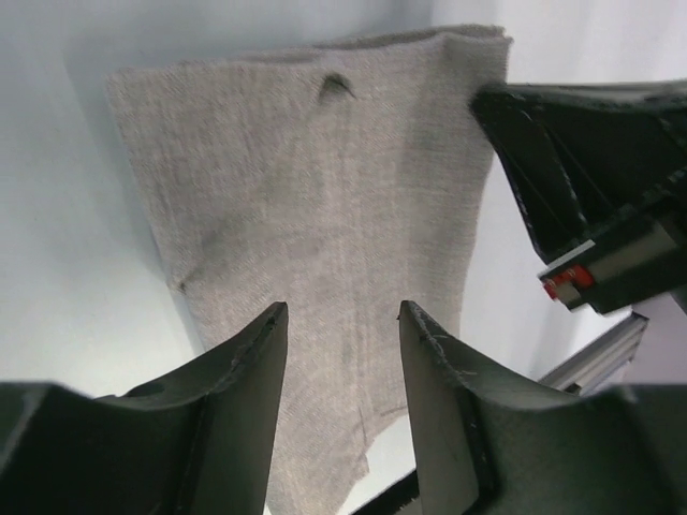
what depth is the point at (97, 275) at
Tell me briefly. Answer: It's roughly 15.0 centimetres from the lens.
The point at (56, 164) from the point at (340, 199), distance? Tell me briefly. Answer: That's roughly 10.7 centimetres.
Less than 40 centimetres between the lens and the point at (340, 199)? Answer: Yes
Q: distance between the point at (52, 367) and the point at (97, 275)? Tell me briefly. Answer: They're about 3.9 centimetres apart.
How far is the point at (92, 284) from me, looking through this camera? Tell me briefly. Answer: Roughly 15.1 centimetres from the viewpoint.
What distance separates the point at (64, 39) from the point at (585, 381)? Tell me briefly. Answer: roughly 66.9 centimetres
